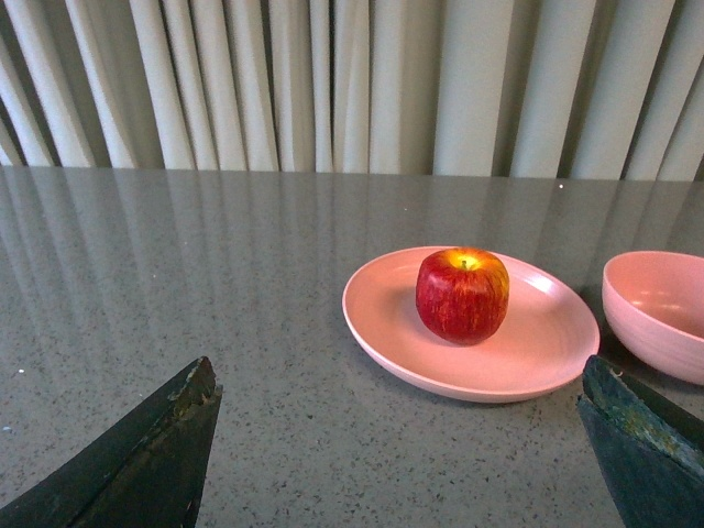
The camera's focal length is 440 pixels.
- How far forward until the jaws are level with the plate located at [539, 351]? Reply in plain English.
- 0.179 m.
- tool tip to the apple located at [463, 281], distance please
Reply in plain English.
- Close to 0.213 m.
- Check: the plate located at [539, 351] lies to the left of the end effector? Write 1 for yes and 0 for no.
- 0
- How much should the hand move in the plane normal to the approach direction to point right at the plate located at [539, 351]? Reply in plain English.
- Move the gripper 0.134 m right and 0.150 m down.
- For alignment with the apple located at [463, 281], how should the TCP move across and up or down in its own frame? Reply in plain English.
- In gripper coordinates, pointing the fingers straight at the apple located at [463, 281] calls for a shift of 0.069 m right and 0.088 m down.
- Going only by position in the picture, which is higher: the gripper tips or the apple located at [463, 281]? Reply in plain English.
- The apple located at [463, 281] is higher in the picture.
